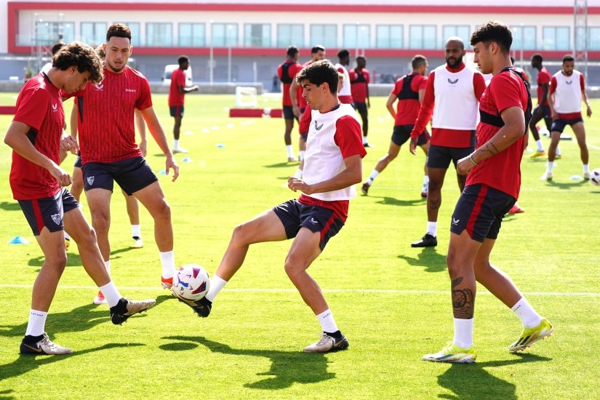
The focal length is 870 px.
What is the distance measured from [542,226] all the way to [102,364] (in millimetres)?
7654

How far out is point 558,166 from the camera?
19750mm

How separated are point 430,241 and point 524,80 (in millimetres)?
4664

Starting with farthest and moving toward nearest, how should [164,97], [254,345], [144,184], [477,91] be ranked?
1. [164,97]
2. [477,91]
3. [144,184]
4. [254,345]

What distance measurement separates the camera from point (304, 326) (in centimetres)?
692

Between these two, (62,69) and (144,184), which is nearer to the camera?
(62,69)

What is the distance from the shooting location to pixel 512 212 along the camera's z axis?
13156 millimetres

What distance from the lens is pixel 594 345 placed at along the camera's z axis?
6.37 metres

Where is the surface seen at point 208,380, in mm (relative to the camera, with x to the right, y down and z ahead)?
(-583, 1149, 5551)

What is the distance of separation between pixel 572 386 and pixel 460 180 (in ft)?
16.4

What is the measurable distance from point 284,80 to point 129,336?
46.8ft

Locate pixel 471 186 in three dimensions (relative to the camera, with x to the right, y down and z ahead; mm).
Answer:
(1194, -94, 6070)

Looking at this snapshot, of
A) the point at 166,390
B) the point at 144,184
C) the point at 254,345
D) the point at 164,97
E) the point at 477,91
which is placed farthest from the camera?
the point at 164,97

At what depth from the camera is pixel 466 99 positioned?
10.2m

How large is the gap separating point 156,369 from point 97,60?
218 cm

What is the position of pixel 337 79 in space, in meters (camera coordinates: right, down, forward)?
(0.27, -0.88, 6.41)

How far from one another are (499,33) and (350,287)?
3.21m

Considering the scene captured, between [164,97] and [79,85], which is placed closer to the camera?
[79,85]

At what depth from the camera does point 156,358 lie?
6.02 metres

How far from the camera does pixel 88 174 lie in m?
7.83

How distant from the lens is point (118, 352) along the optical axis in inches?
244

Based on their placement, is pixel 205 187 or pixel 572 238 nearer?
pixel 572 238

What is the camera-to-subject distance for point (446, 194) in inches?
602
